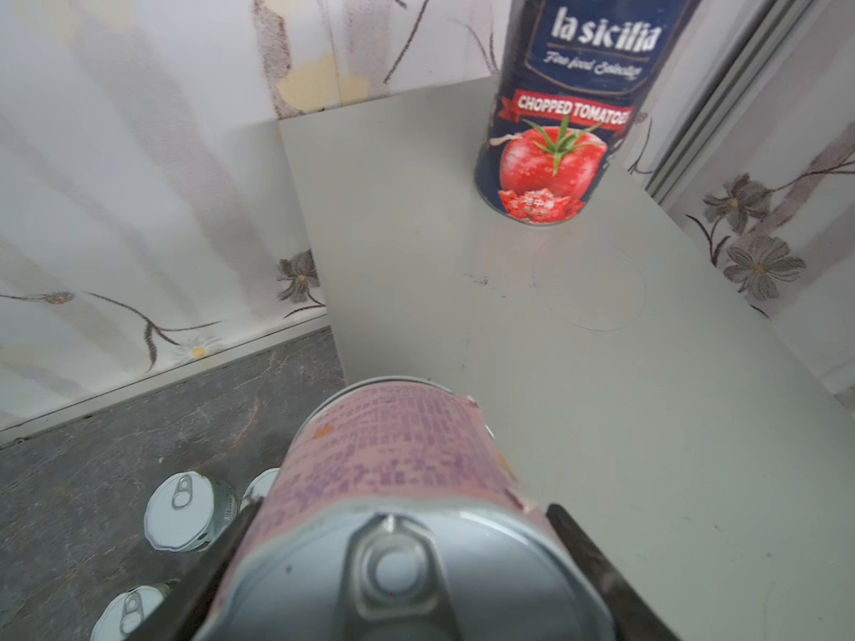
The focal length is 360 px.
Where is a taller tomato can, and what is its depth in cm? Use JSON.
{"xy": [587, 52], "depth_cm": 14.0}
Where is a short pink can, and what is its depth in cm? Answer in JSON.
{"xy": [401, 541], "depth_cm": 5.8}
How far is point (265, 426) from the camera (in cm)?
50.1
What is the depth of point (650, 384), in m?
0.165
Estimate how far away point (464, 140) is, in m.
0.247
